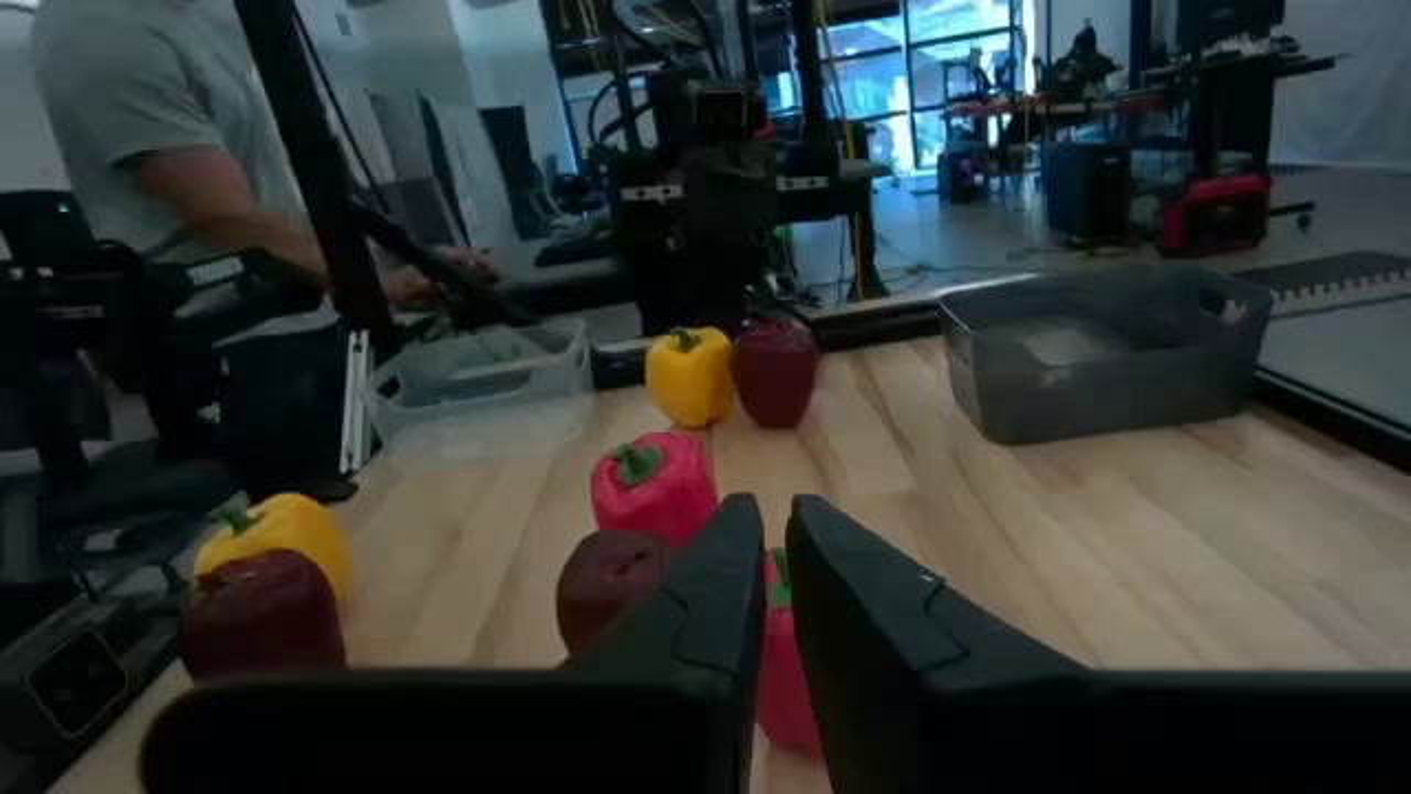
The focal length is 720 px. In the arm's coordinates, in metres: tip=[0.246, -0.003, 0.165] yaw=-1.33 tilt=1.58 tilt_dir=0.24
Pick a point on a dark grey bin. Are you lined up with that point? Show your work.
Dark grey bin: at (1085, 362)
Where the gripper would land, going straight down: below the image
Offset right in the image ~ 0.216 m
Offset up in the image ~ 0.356 m
Image right, in the arm's axes = (cos(yaw), sin(yaw)) = (cos(-1.33), sin(-1.33)) = (0.238, -0.971)
Image up, in the arm's axes = (-sin(yaw), cos(yaw)) = (0.971, 0.238)
Move = offset right * image right + offset up * image up = 0.216 * (0.238, -0.971) + 0.356 * (0.971, 0.238) = (0.397, -0.125) m
Goal = tip + move = (0.246, -0.003) + (0.397, -0.125) = (0.643, -0.128) m
Distance to move = sqrt(0.397**2 + (-0.125)**2) = 0.416 m
Lined up (within 0.02 m)? 0.416 >= 0.02, so no
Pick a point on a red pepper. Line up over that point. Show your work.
Red pepper: at (653, 484)
Where the gripper would land, going straight down: below the image
Offset right in the image ~ -0.062 m
Offset up in the image ~ 0.249 m
Image right, in the arm's axes = (cos(yaw), sin(yaw)) = (cos(-1.33), sin(-1.33)) = (0.238, -0.971)
Image up, in the arm's axes = (-sin(yaw), cos(yaw)) = (0.971, 0.238)
Move = offset right * image right + offset up * image up = -0.062 * (0.238, -0.971) + 0.249 * (0.971, 0.238) = (0.227, 0.119) m
Goal = tip + move = (0.246, -0.003) + (0.227, 0.119) = (0.473, 0.116) m
Distance to move = sqrt(0.227**2 + 0.119**2) = 0.256 m
Lined up before the move (within 0.02 m)? 0.256 >= 0.02, so no
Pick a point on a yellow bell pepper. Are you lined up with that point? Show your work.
Yellow bell pepper: at (287, 521)
Where the gripper would land, going straight down: below the image
Offset right in the image ~ -0.276 m
Offset up in the image ~ 0.261 m
Image right, in the arm's axes = (cos(yaw), sin(yaw)) = (cos(-1.33), sin(-1.33)) = (0.238, -0.971)
Image up, in the arm's axes = (-sin(yaw), cos(yaw)) = (0.971, 0.238)
Move = offset right * image right + offset up * image up = -0.276 * (0.238, -0.971) + 0.261 * (0.971, 0.238) = (0.188, 0.330) m
Goal = tip + move = (0.246, -0.003) + (0.188, 0.330) = (0.434, 0.327) m
Distance to move = sqrt(0.188**2 + 0.330**2) = 0.380 m
Lined up (within 0.02 m)? 0.380 >= 0.02, so no
